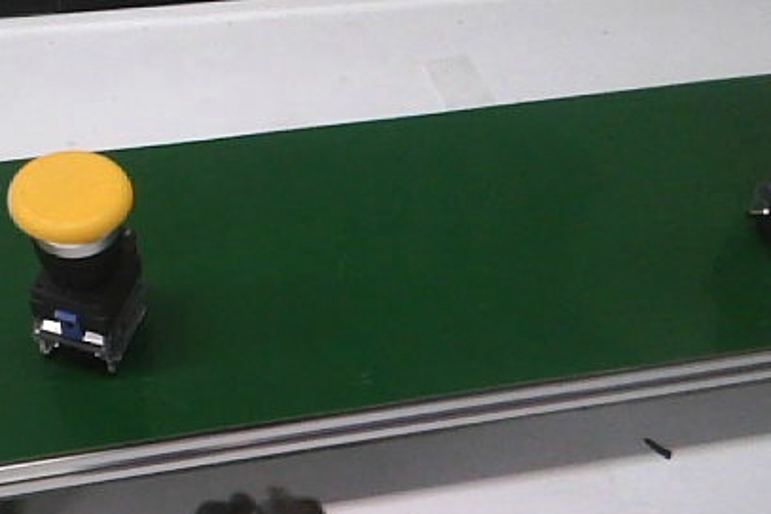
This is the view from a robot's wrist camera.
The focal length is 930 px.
Sweeping the green conveyor belt at (341, 268) closer to the round yellow-capped push button at (69, 196): fingers go on which side of the green conveyor belt at (341, 268), right or left, in the camera view? Return JSON.
Answer:
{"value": "right"}
If I put my fingers on the left side of the round yellow-capped push button at (69, 196), from the camera's view, are they between the round yellow-capped push button at (69, 196) and the green conveyor belt at (341, 268)? Return JSON.
Answer:
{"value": "no"}
